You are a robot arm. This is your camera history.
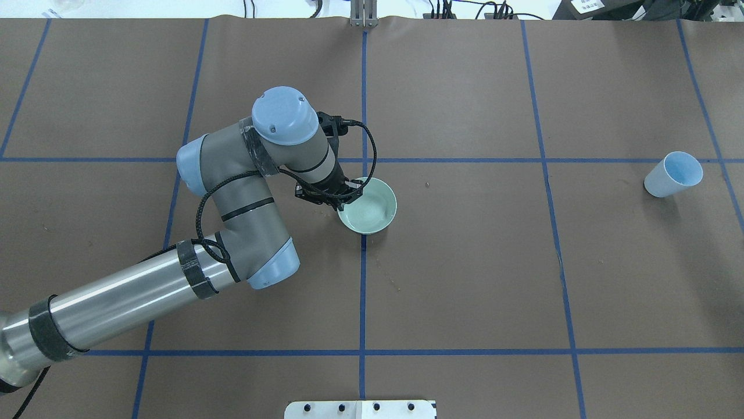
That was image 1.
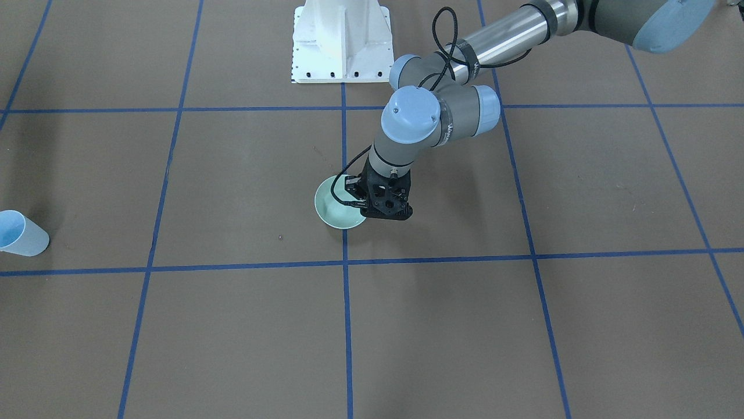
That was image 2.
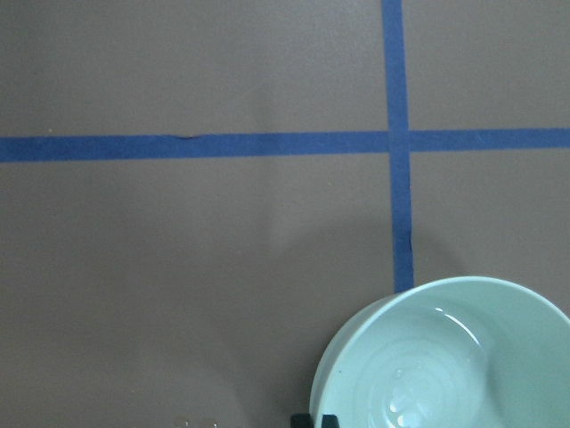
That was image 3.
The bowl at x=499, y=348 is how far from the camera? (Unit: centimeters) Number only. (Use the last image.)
19.8
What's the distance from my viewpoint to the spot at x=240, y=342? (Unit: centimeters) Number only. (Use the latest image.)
18.4
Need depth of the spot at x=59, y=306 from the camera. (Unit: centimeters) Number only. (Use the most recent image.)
17.3
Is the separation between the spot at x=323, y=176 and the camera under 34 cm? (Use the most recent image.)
yes
